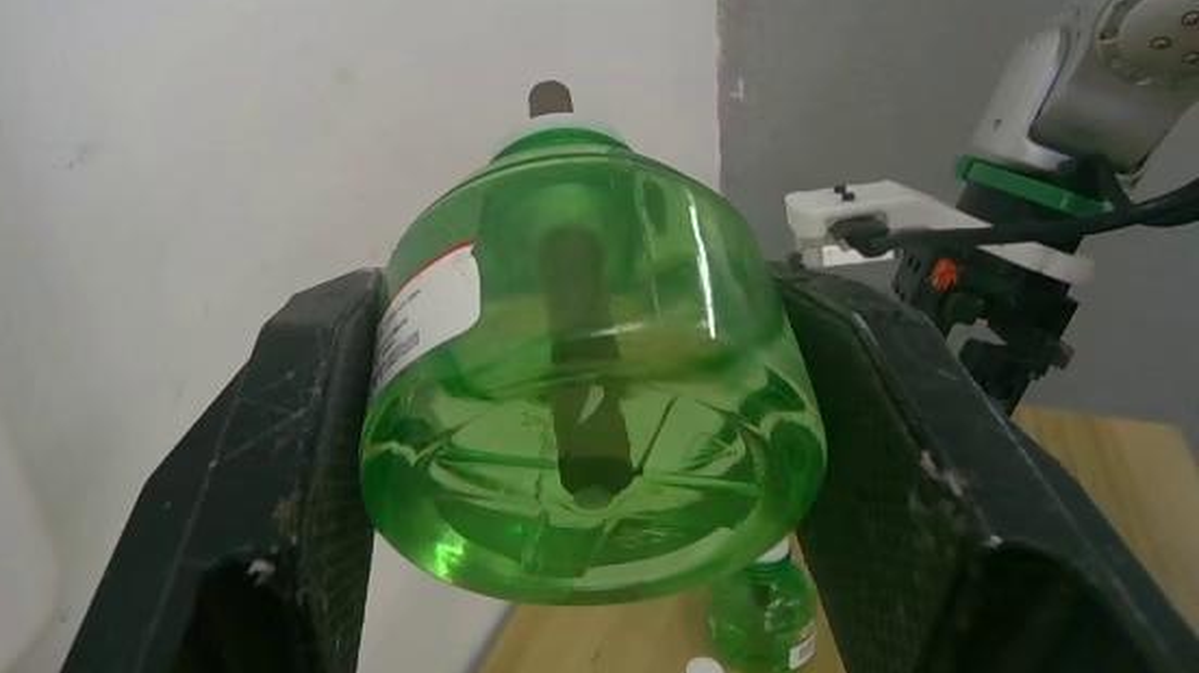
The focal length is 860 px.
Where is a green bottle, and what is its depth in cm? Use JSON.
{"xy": [535, 430], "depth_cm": 7.3}
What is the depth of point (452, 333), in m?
0.07
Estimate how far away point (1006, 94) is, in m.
0.31
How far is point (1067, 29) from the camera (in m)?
0.29
